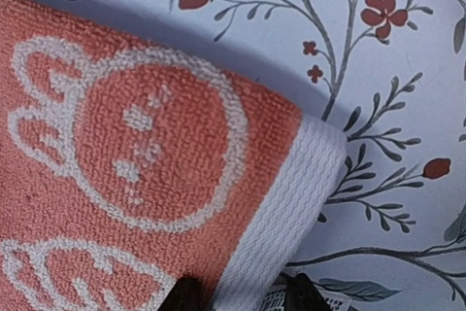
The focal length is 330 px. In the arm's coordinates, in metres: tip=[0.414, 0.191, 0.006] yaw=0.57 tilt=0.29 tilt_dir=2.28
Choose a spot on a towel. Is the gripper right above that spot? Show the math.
Towel: pixel (103, 167)
Spot straight below the gripper: (242, 288)
Error right in the picture: about -0.037 m
Error up in the picture: about 0.041 m
Picture right, in the arm's axes = (cos(yaw), sin(yaw)) = (cos(0.57), sin(0.57)) = (0.842, 0.540)
Picture up, in the arm's axes = (-sin(yaw), cos(yaw)) = (-0.540, 0.842)
Move = error right * picture right + error up * picture up = -0.037 * (0.842, 0.540) + 0.041 * (-0.540, 0.842) = (-0.053, 0.015) m
New position = tip + move = (0.414, 0.191) + (-0.053, 0.015) = (0.361, 0.206) m
Distance to move = sqrt((-0.053)^2 + 0.015^2) = 0.055 m
Lined up (within 0.02 m)? 0.055 >= 0.02, so no
